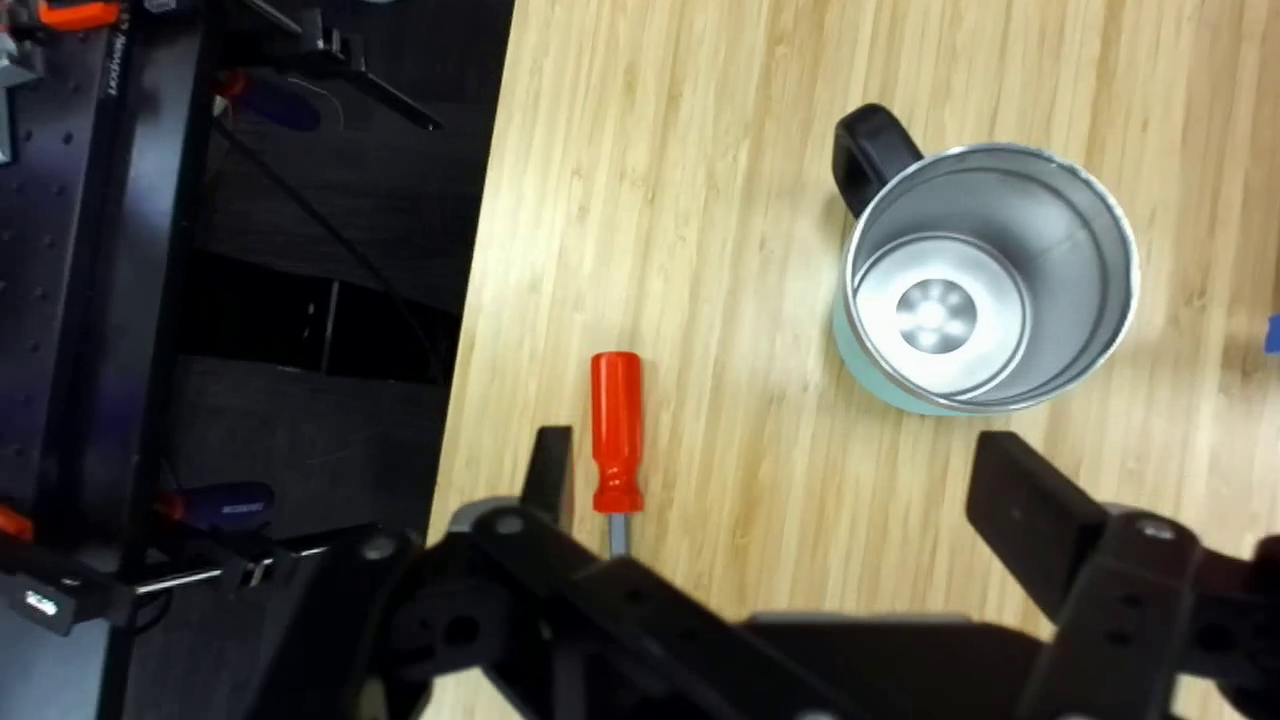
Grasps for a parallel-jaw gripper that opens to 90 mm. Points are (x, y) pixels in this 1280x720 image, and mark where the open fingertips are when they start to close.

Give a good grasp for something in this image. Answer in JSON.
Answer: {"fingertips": [[580, 444], [664, 443]]}

